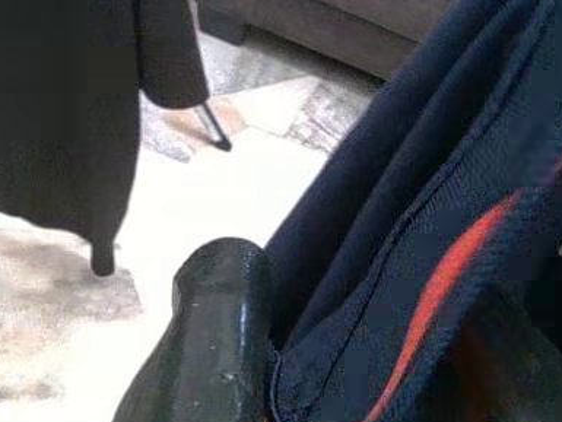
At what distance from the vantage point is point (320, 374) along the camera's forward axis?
8.4cm

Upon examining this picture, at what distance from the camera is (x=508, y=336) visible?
6.7 centimetres

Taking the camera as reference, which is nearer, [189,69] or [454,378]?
[454,378]

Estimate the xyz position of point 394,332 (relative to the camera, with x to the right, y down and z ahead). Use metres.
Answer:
(0.013, 0.014, 0.070)

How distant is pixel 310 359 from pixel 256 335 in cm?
2.4

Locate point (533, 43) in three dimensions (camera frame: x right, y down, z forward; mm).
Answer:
(30, -20, 69)

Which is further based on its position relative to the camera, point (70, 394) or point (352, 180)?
point (70, 394)

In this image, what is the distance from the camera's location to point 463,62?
79 mm

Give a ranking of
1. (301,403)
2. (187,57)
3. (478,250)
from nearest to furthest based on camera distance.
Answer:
(478,250) < (301,403) < (187,57)

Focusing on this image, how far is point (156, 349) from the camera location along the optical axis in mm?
72

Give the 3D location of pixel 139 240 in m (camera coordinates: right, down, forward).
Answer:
(-0.233, 0.049, 0.976)

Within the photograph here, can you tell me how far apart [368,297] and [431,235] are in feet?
0.046

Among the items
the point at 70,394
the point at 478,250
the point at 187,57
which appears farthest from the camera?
the point at 70,394

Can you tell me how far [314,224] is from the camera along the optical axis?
0.103 m

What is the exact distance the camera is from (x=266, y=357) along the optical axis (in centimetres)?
6.7

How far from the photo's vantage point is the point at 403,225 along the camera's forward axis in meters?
0.075

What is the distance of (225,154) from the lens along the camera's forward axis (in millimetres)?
1153

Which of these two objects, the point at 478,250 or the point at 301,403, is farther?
the point at 301,403

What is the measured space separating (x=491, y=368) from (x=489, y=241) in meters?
0.014

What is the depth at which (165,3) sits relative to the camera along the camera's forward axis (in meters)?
0.579

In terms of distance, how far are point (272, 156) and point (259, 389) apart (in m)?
1.118

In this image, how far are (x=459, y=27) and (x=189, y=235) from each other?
938mm
